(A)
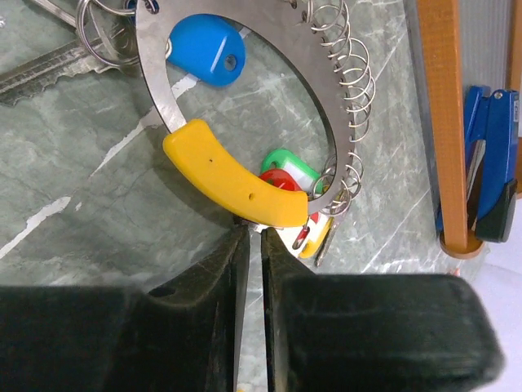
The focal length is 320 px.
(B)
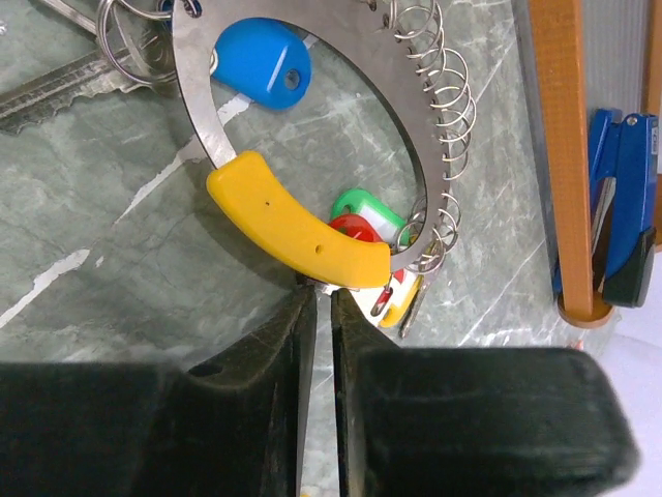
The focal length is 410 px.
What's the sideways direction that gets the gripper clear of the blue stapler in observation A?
left
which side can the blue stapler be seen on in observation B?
right
